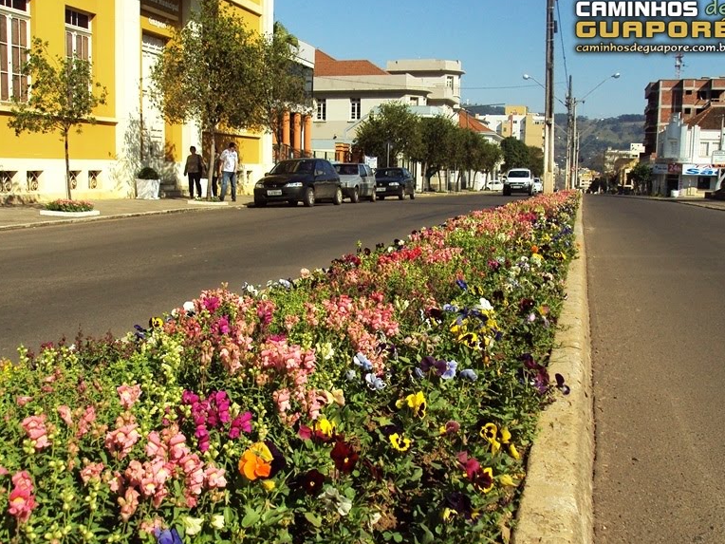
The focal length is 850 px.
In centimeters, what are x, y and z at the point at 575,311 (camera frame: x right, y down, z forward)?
(185, 35, 738)

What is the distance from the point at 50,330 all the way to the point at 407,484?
14.4 ft

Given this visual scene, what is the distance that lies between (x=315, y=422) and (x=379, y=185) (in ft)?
117

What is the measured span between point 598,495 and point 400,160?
2484 inches

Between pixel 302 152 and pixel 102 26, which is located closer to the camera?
pixel 102 26

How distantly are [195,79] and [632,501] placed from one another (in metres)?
23.2

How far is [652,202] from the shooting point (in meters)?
46.4

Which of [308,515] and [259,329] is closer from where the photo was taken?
[308,515]

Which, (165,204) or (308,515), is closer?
(308,515)

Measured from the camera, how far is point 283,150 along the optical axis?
46431 mm

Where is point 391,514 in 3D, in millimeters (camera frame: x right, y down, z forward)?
(101, 847, 2969)

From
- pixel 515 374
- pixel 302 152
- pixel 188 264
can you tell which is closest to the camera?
pixel 515 374

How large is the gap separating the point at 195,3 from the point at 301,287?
27633mm

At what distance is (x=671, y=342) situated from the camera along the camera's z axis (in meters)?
7.23

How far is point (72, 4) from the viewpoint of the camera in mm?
23676

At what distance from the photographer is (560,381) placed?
4.02 metres

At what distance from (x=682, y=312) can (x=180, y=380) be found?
6514 mm

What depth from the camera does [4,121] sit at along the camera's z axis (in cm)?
2080

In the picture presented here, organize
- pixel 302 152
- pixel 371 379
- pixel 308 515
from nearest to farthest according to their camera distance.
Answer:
pixel 308 515 → pixel 371 379 → pixel 302 152

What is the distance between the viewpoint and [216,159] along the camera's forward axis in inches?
1284

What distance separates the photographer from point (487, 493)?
2896 millimetres

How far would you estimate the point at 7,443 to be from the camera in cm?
250

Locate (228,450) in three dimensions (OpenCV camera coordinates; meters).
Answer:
(-0.42, 0.55, 2.64)
